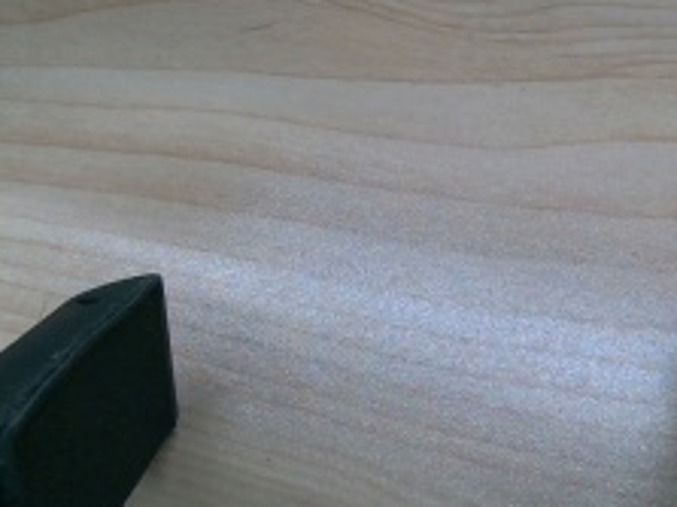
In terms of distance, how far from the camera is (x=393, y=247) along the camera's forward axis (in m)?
0.15

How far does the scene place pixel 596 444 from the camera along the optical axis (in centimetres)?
12.2

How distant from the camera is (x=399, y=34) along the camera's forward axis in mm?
178

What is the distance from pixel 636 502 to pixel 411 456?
0.04 meters

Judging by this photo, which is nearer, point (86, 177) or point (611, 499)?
point (611, 499)

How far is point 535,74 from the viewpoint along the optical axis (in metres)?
0.17

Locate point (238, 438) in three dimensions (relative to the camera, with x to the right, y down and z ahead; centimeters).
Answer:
(-1.9, 3.6, 13.0)

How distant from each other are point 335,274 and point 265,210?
0.02m

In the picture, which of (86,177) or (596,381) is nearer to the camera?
(596,381)

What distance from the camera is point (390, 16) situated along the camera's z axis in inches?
7.16

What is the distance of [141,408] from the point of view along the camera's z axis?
0.09m

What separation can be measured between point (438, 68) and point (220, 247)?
0.07 metres

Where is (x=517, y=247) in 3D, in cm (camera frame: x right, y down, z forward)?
(4.0, -0.1, 14.4)

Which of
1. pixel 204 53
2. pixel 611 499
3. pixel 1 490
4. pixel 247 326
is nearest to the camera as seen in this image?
pixel 1 490

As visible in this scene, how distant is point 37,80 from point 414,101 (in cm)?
9.9

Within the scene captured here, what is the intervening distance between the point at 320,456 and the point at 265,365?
0.072ft

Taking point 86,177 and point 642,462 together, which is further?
point 86,177

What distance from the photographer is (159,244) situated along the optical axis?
0.15 metres

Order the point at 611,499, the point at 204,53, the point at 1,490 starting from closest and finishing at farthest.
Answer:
the point at 1,490, the point at 611,499, the point at 204,53

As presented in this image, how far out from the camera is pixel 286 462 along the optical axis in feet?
0.41

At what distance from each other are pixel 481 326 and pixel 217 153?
7.6 cm

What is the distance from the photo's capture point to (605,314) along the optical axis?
5.30 inches

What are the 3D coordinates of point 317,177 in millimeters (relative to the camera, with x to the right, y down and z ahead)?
(-5, -18, 158)
